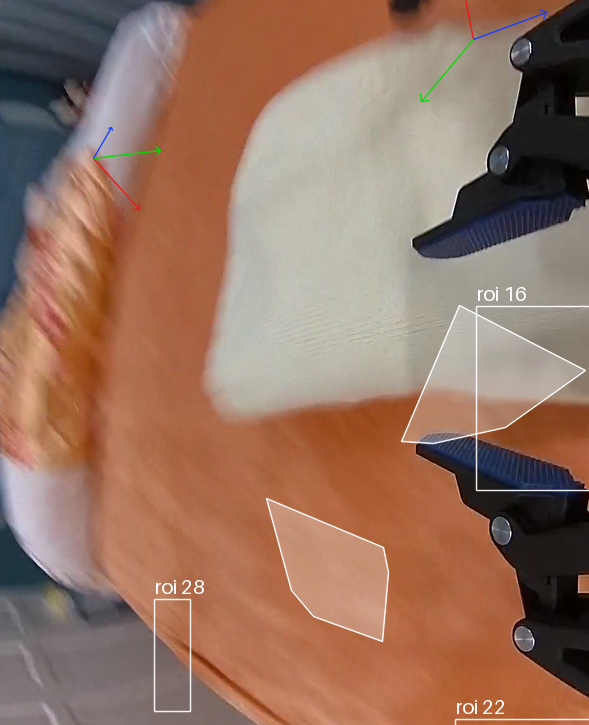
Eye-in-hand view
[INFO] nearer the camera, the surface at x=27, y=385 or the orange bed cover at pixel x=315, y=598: The orange bed cover at pixel x=315, y=598
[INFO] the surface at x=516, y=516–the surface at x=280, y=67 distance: 58.6 centimeters
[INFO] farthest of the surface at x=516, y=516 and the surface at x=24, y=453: The surface at x=24, y=453
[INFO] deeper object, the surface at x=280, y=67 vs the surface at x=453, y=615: The surface at x=280, y=67
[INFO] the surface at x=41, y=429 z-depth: 73.4 centimeters
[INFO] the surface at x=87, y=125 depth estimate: 76.7 centimeters
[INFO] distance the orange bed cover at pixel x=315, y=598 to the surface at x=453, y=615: 13.8 centimeters
